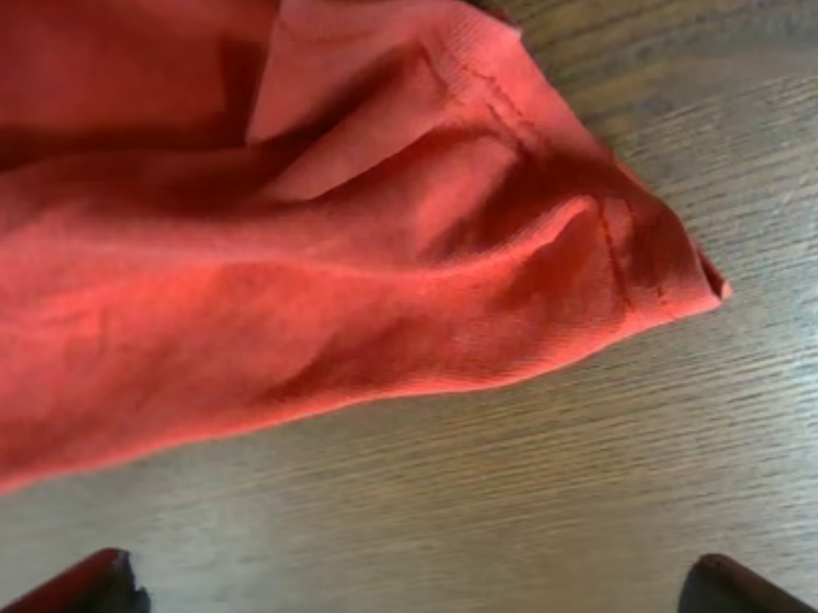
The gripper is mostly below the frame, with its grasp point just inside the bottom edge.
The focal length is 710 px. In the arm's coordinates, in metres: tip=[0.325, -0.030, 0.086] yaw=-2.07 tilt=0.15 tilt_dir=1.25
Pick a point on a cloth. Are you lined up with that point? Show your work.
Cloth: at (165, 189)
Spot straight below the gripper: (462, 328)
Error right in the picture ≈ -0.066 m
Error up in the picture ≈ 0.033 m
Picture right, in the arm's axes = (cos(yaw), sin(yaw)) = (cos(-2.07), sin(-2.07)) = (-0.479, -0.878)
Picture up, in the arm's axes = (-sin(yaw), cos(yaw)) = (0.878, -0.479)
Move = error right * picture right + error up * picture up = -0.066 * (-0.479, -0.878) + 0.033 * (0.878, -0.479) = (0.061, 0.042) m
Target = tip + move = (0.325, -0.030) + (0.061, 0.042) = (0.386, 0.012) m
Distance to move = sqrt(0.061^2 + 0.042^2) = 0.074 m
Lined up (within 0.02 m)? 0.074 >= 0.02, so no
